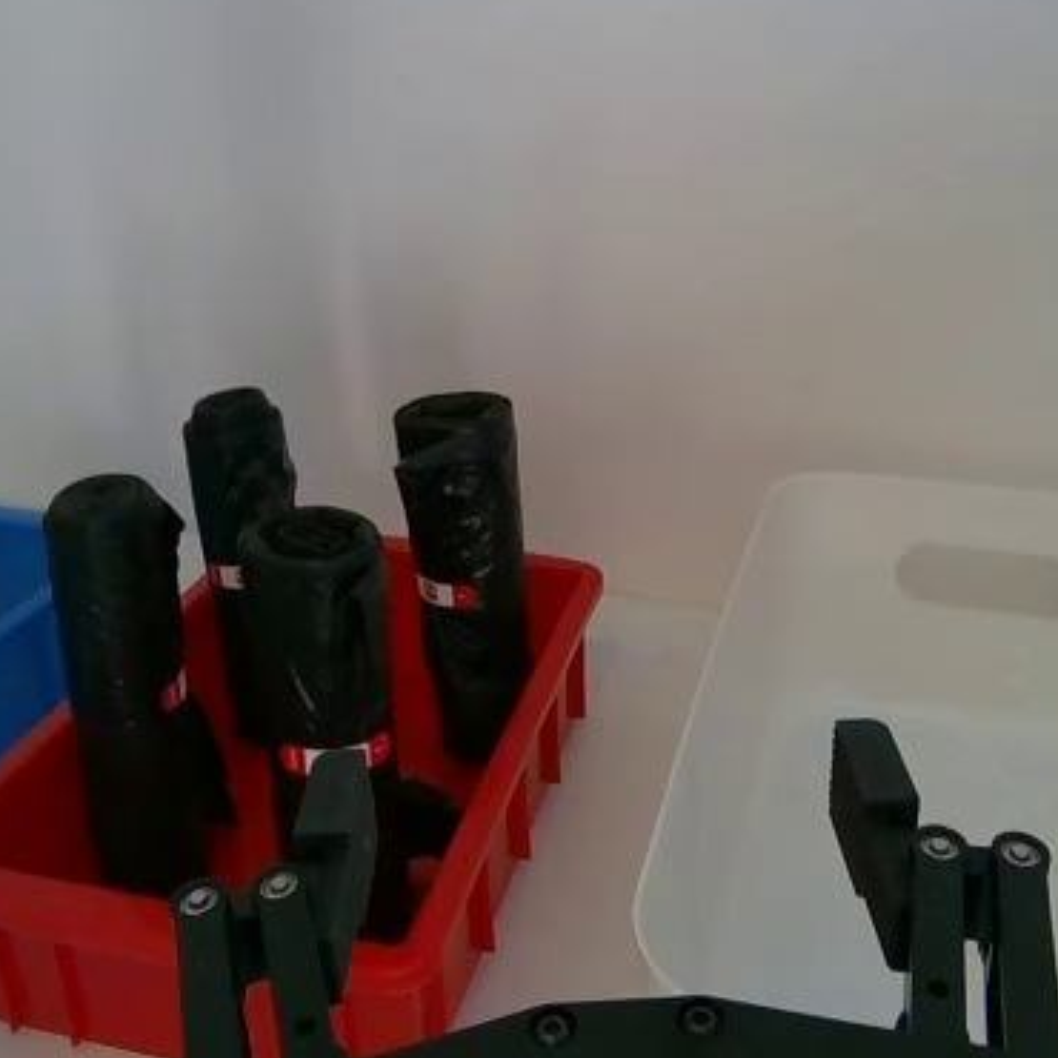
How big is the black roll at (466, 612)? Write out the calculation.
True size ≈ 15.8 cm
Opposite edges: (451, 396), (477, 761)
Size in the image = √((477 - 451)² + (761 - 396)²) = 366 px
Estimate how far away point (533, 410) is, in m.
0.602
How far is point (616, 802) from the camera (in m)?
0.472
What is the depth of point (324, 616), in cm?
33.7
